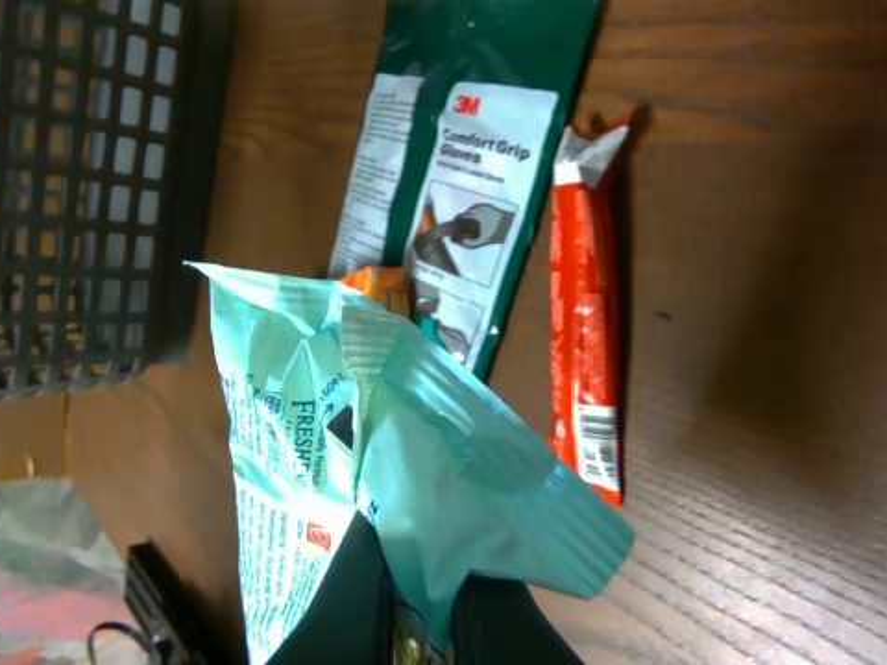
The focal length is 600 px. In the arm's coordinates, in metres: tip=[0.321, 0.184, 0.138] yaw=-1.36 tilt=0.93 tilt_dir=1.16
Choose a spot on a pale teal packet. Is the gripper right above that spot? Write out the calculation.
Pale teal packet: pixel (472, 497)
Going straight down, the gripper lands at: (751, 456)
Error right in the picture: about 0.017 m, after correcting for the viewing angle (in raw pixels, the point is left of the landing spot)
Error up in the picture: about 0.012 m, after correcting for the viewing angle (in raw pixels, the point is below the landing spot)
Picture right, in the arm's axes = (cos(yaw), sin(yaw)) = (cos(-1.36), sin(-1.36)) = (0.209, -0.978)
Picture up, in the arm's axes = (-sin(yaw), cos(yaw)) = (0.978, 0.209)
Move = error right * picture right + error up * picture up = 0.017 * (0.209, -0.978) + 0.012 * (0.978, 0.209) = (0.015, -0.014) m
Goal = tip + move = (0.321, 0.184) + (0.015, -0.014) = (0.336, 0.170) m
Length of the move = sqrt(0.015^2 + (-0.014)^2) = 0.021 m
Lined up (within 0.02 m)? 0.021 >= 0.02, so no
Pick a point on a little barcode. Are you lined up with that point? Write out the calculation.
Little barcode: pixel (594, 416)
Going straight down, the gripper lands at: (751, 456)
Error right in the picture: about -0.052 m
Error up in the picture: about 0.010 m
Picture right, in the arm's axes = (cos(yaw), sin(yaw)) = (cos(-1.36), sin(-1.36)) = (0.209, -0.978)
Picture up, in the arm's axes = (-sin(yaw), cos(yaw)) = (0.978, 0.209)
Move = error right * picture right + error up * picture up = -0.052 * (0.209, -0.978) + 0.010 * (0.978, 0.209) = (-0.001, 0.053) m
Goal = tip + move = (0.321, 0.184) + (-0.001, 0.053) = (0.320, 0.237) m
Length of the move = sqrt((-0.001)^2 + 0.053^2) = 0.053 m
Lined up (within 0.02 m)? 0.053 >= 0.02, so no
